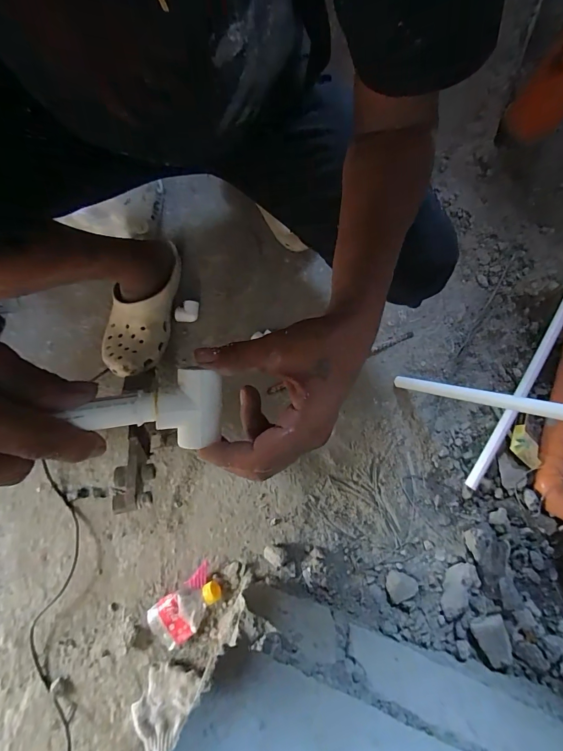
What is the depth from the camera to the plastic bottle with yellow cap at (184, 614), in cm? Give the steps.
Edge pixels: (154, 635), (216, 580)
Real size across the view: about 14.1 cm
Apparent size = sqrt((216 - 154)^2 + (635 - 580)^2) = 83 px
Focal length: about 360 px
Depth = focal length * real size / apparent size = 360 * 14.1 / 83 = 61.2 cm
